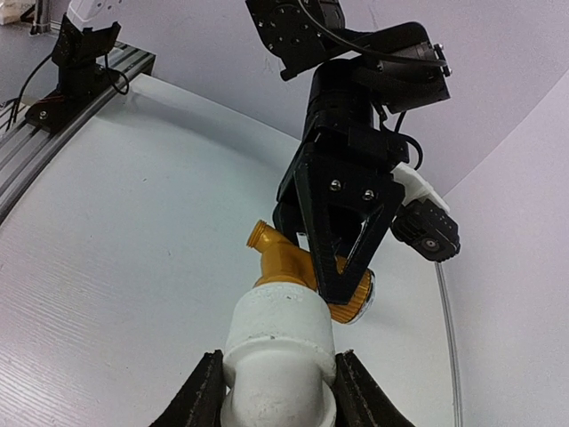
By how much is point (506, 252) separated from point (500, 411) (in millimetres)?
294

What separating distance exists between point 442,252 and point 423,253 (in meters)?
0.017

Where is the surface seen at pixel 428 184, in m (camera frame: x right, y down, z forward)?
(0.115, -0.023, 0.215)

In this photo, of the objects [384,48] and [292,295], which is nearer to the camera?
[292,295]

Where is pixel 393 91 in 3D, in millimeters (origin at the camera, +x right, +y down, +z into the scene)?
(89, -95, 213)

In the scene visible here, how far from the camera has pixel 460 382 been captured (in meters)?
0.438

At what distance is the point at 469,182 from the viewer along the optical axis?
628mm

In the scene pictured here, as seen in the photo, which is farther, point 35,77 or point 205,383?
point 35,77

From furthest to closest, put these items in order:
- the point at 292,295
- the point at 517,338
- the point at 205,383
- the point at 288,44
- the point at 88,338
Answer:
the point at 517,338 > the point at 88,338 > the point at 288,44 > the point at 292,295 > the point at 205,383

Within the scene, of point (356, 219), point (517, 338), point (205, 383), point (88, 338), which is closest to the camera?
point (205, 383)

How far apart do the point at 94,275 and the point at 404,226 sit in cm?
31.3

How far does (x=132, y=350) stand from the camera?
26.7cm

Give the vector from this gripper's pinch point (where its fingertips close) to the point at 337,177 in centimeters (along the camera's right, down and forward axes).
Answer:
(3.1, -7.2, 7.7)

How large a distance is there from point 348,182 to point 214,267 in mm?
246

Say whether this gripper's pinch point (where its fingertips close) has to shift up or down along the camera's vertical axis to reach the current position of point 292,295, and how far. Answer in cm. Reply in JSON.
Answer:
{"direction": "up", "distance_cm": 2.4}

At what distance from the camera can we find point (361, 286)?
16.8 centimetres

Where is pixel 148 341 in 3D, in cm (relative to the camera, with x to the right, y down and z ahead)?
(-13.4, 13.2, 28.1)

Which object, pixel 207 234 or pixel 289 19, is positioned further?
pixel 207 234

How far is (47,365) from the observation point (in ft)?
0.702

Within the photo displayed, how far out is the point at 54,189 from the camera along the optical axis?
0.323 meters

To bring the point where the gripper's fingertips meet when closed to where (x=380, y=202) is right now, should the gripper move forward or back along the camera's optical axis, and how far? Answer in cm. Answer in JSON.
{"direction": "forward", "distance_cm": 7.9}

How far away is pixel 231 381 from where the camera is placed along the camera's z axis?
82mm

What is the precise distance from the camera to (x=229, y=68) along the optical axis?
1.805ft

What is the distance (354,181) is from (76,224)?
321mm

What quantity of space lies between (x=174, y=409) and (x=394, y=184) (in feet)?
0.535

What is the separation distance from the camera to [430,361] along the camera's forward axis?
1.381ft

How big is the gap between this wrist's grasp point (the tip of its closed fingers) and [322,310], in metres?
0.023
